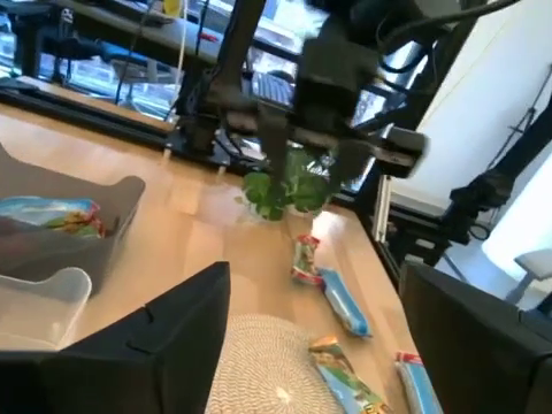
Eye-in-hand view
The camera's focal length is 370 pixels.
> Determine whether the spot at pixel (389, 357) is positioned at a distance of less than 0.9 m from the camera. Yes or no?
yes
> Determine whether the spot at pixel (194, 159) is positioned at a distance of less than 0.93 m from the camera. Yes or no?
yes
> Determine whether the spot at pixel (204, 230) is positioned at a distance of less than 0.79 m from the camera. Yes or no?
yes
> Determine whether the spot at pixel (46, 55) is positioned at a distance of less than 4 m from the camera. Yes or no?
yes
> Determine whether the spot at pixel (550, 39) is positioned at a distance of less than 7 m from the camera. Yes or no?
yes
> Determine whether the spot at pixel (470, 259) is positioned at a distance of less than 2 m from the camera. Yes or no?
no
